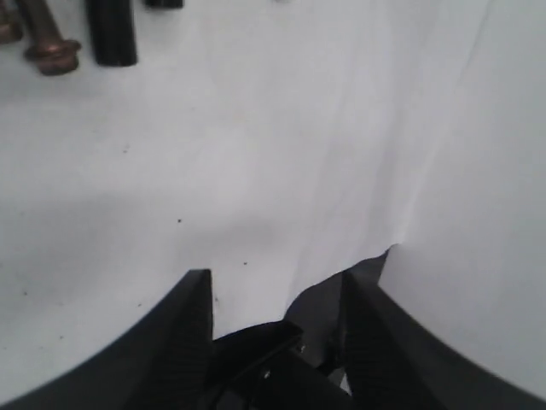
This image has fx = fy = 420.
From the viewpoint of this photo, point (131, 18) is 16.3 cm away.
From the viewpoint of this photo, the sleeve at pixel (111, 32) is 15.8 cm away.
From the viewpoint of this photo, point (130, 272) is 22.2 cm away.
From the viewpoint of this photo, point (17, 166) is 15.9 cm away.
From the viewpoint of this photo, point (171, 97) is 20.2 cm away.
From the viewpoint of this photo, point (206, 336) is 11.0 cm away.
